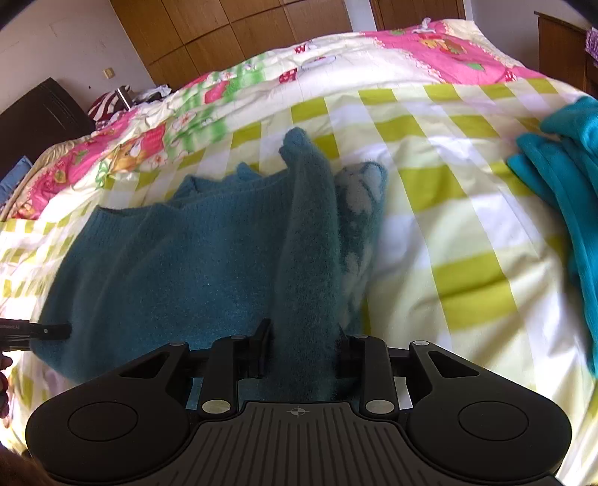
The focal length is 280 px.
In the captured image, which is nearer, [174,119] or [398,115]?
[398,115]

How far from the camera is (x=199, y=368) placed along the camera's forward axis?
0.081m

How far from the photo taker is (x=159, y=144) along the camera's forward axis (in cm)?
53.7

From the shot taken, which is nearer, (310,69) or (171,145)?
(310,69)

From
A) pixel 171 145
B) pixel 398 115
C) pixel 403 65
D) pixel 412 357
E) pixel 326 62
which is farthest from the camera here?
pixel 171 145

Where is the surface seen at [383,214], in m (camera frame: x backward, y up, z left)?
(-0.235, 0.039, -0.075)

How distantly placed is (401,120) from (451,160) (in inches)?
4.02

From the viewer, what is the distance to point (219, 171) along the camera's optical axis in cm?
38.6

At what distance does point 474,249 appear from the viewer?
0.610 ft

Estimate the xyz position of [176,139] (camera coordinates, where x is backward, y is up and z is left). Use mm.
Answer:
(-512, 253, 259)

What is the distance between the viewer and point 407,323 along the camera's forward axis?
17.9 centimetres

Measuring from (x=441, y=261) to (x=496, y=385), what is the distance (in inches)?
5.96

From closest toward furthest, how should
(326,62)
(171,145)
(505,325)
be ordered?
(505,325)
(326,62)
(171,145)

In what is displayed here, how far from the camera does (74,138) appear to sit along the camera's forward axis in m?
1.021

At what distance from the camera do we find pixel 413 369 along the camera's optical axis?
0.252 feet

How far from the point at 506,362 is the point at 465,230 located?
0.110m

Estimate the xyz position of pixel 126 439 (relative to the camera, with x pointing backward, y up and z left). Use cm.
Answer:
(-4.0, -3.7, 3.5)

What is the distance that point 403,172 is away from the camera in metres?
0.254

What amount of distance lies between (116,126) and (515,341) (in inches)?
59.14

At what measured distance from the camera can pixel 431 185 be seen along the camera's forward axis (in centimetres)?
23.3

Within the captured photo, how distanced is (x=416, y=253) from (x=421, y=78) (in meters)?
0.352

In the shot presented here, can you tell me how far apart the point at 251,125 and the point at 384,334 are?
39.6 centimetres

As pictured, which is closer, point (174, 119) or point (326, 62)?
point (326, 62)
